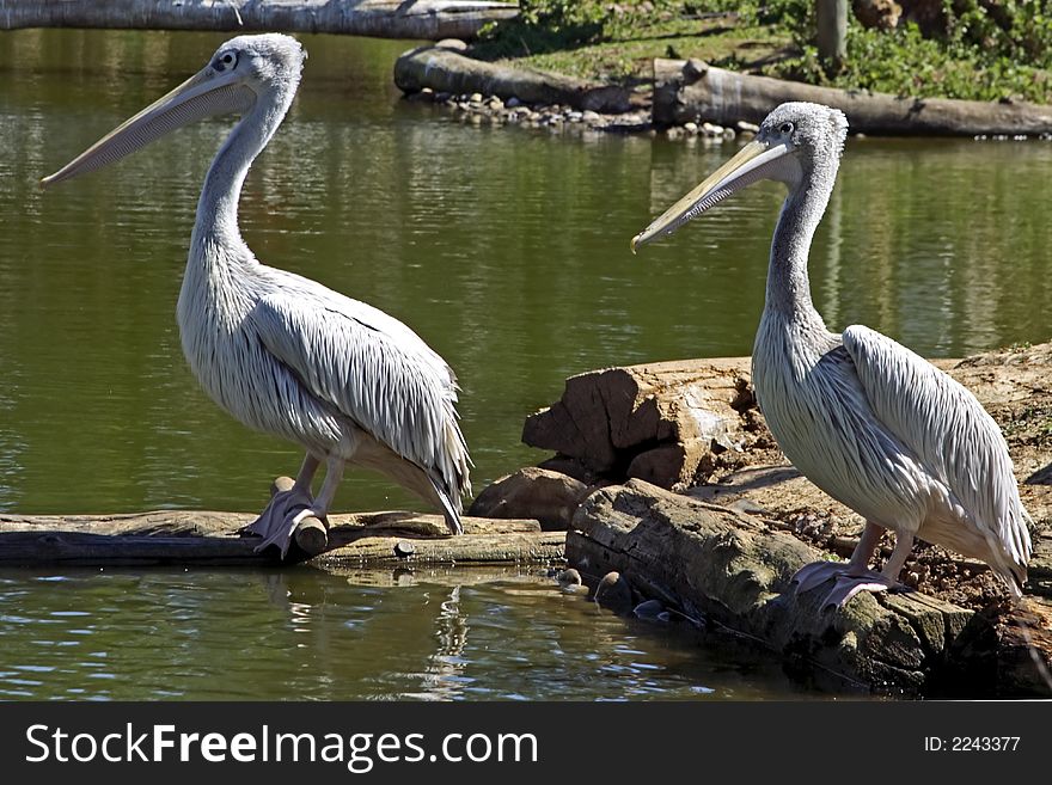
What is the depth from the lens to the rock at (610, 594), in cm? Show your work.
Edge pixels: (614, 571), (614, 611)
True size across the view ≈ 14.3 cm
Apparent size = 611 - 571 = 40 px
Focal length ≈ 3140 px
Distance = focal length · true size / apparent size = 3140 · 14.3 / 40 = 1122.5 cm
